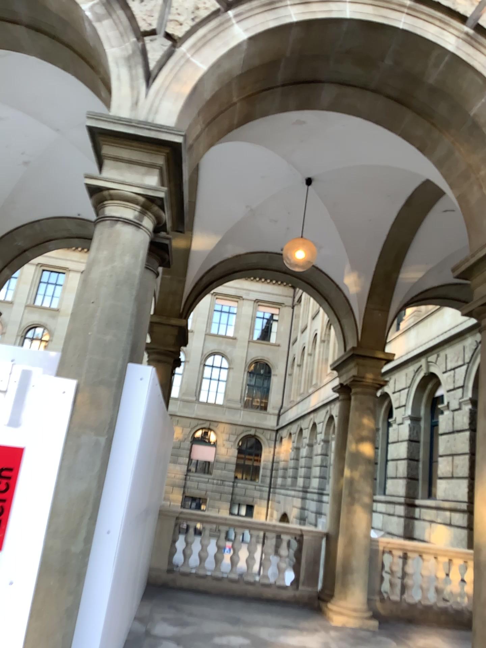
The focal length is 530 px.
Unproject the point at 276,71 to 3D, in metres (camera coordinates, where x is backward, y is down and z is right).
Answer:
(-4.33, -1.99, 0.27)

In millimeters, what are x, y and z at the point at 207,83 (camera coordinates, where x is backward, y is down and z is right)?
(-3838, -1675, -248)

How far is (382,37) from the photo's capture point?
402cm

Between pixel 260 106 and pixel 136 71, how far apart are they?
1.40 metres

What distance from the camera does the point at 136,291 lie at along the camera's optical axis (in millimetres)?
3416

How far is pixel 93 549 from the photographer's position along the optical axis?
116 inches

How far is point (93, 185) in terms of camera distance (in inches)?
133

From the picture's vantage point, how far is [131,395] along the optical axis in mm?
3424

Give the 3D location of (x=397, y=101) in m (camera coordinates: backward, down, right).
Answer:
(-4.55, -1.83, 1.32)

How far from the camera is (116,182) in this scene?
3.36m

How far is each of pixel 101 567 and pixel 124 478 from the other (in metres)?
0.50

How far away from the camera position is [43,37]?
14.7 feet

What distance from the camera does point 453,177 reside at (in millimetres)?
4711

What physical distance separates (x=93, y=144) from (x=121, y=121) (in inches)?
9.8

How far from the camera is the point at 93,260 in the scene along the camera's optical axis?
323 cm

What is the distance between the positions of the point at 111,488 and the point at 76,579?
0.50 meters

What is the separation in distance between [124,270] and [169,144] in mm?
893

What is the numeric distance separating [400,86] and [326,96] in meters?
0.64
